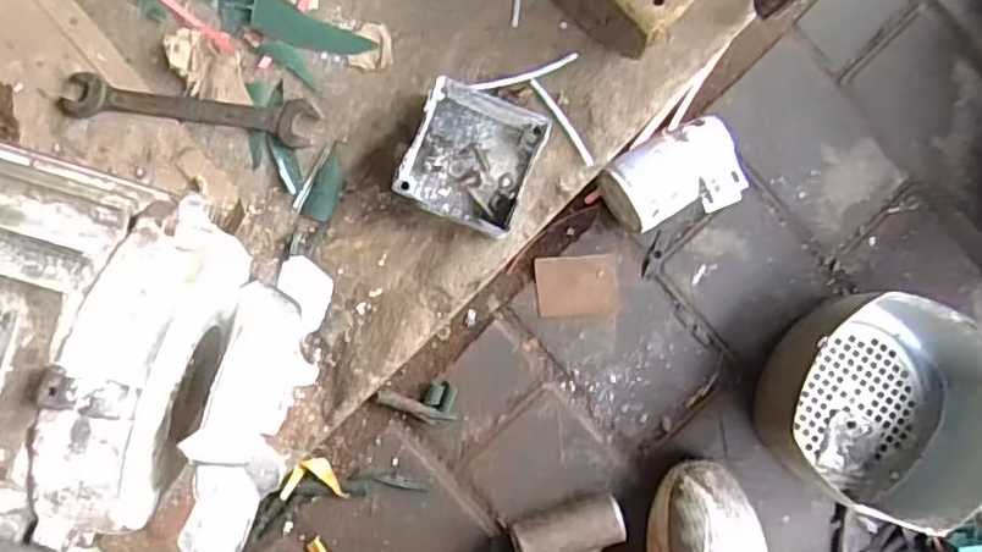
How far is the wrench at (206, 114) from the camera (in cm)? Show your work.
Edges: (60, 97), (313, 129)
Real span parallel to the image plane ≈ 15.0 cm
Span in the image = √((313 − 60)² + (129 − 97)²) = 255 px
Focal length ≈ 730 px
Distance = focal length × real span / span in the image = 730 × 15.0 / 255 = 42.9 cm
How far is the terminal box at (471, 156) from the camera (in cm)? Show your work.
Edges: (494, 95), (444, 218)
Real span parallel to the image plane ≈ 7.9 cm
Span in the image = √((494 − 444)² + (218 − 95)²) = 133 px
Distance = focal length × real span / span in the image = 730 × 7.9 / 133 = 43.4 cm
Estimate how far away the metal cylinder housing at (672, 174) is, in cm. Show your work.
Edges: (600, 196), (734, 143)
Real span parallel to the image plane ≈ 12.2 cm
Span in the image = √((734 − 600)² + (196 − 143)²) = 144 px
Distance = focal length × real span / span in the image = 730 × 12.2 / 144 = 61.8 cm
